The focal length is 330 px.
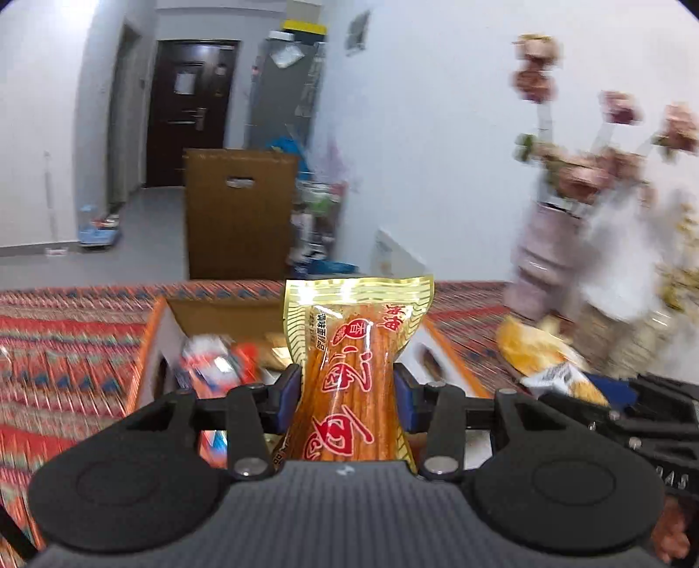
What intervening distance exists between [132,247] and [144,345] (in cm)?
249.8

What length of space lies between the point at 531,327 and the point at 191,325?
0.545 metres

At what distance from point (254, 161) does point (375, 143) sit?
31.70 inches

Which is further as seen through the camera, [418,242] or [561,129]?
[418,242]

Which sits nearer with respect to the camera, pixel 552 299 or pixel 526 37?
pixel 526 37

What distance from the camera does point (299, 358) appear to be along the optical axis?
14.3cm

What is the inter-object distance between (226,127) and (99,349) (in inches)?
172.58

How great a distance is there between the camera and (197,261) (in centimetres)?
102.9

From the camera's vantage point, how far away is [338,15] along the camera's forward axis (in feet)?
6.560

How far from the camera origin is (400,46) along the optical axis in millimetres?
1261

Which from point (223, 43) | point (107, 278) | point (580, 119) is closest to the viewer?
point (580, 119)

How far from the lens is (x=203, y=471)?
0.053 metres

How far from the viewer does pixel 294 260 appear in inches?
81.05

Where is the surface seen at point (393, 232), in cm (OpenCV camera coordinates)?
(20.7, -26.1, 144.5)

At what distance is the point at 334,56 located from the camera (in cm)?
209.1

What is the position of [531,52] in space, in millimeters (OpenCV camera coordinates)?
(289, -374, 348)

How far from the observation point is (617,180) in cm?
38.7

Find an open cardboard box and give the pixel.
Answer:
(219, 313)
